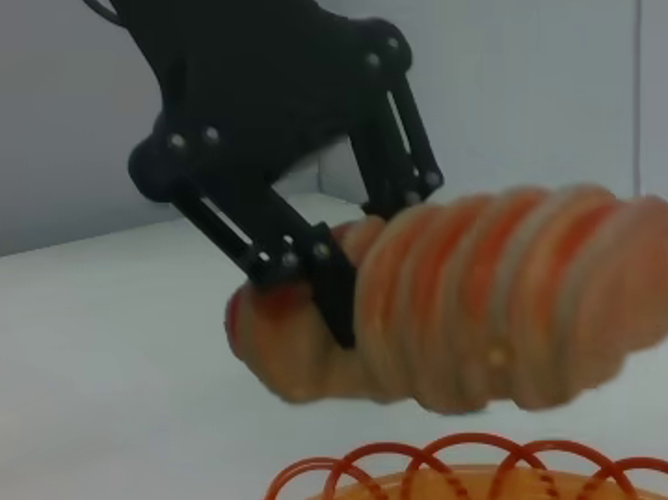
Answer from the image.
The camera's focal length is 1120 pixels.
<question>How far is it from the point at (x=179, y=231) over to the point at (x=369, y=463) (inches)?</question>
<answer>18.7 in</answer>
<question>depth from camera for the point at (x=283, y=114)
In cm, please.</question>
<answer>30.2 cm</answer>
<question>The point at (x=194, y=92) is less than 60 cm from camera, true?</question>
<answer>Yes</answer>
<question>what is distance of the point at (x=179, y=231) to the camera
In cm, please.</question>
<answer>95.7 cm</answer>
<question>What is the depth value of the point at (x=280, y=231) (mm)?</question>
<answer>303 mm</answer>
